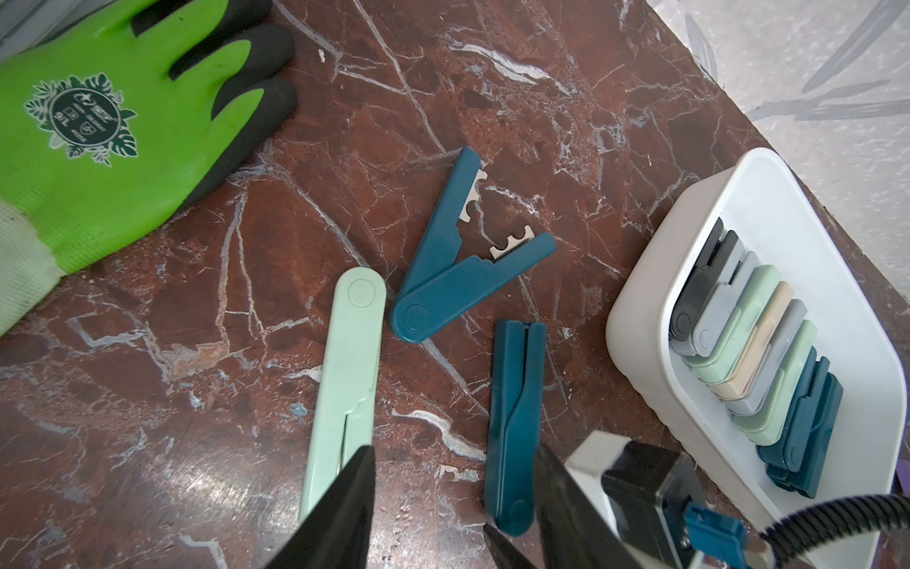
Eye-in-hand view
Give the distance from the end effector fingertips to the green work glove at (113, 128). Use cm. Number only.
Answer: 23.0
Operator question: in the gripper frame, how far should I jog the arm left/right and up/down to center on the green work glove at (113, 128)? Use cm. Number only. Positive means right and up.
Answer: -17.8, 8.0
